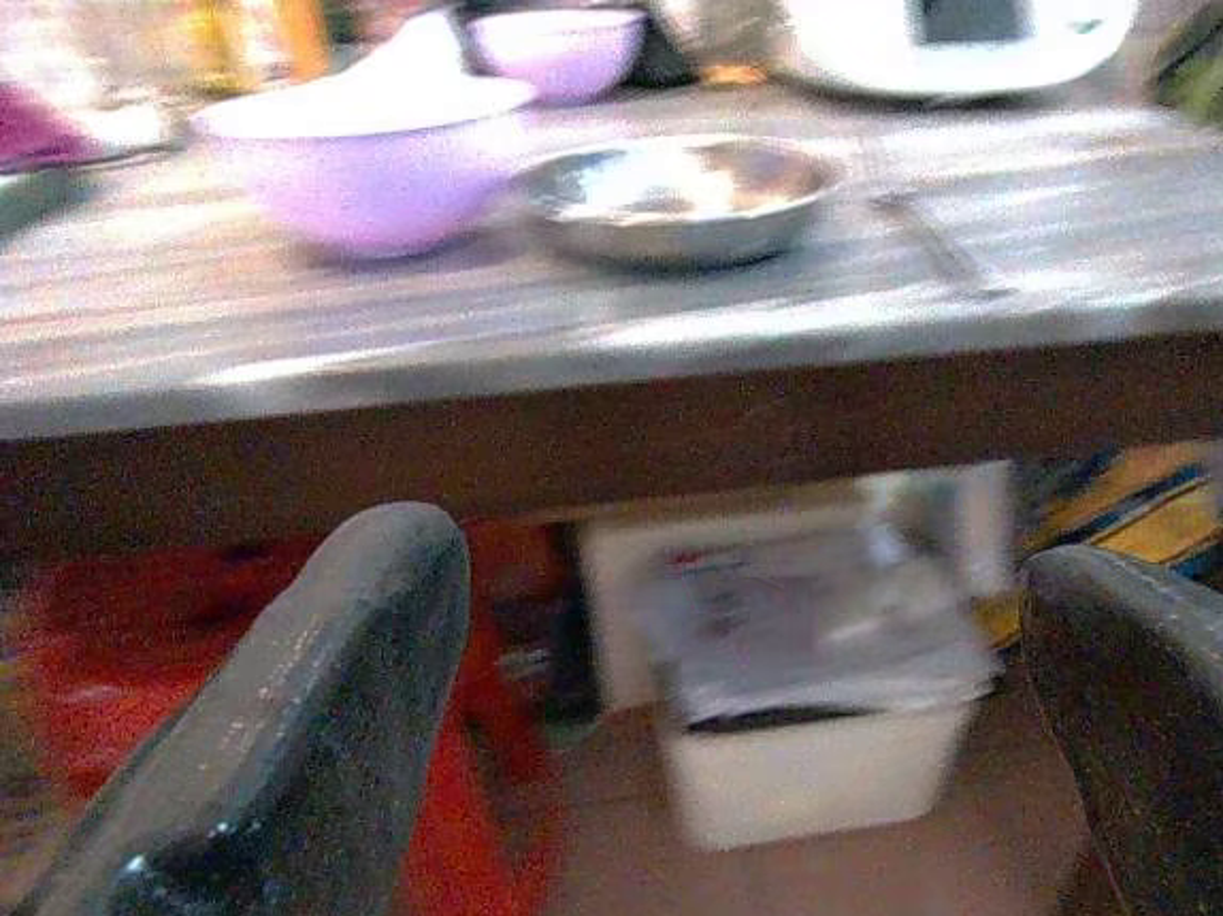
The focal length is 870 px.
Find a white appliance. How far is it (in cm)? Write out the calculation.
Position in the image: (868, 47)
Endpoints: (772, 50), (1117, 50)
Size in pixels = 1117 - 772 = 345 px
Actual size ~ 27.5 cm
Depth = focal length * actual size / size in pixels = 870 * 27.5 / 345 = 69.3 cm
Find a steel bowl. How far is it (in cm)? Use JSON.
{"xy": [674, 190], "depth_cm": 45.4}
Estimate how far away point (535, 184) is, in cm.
44.7
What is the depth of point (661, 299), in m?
0.369
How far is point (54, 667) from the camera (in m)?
0.534
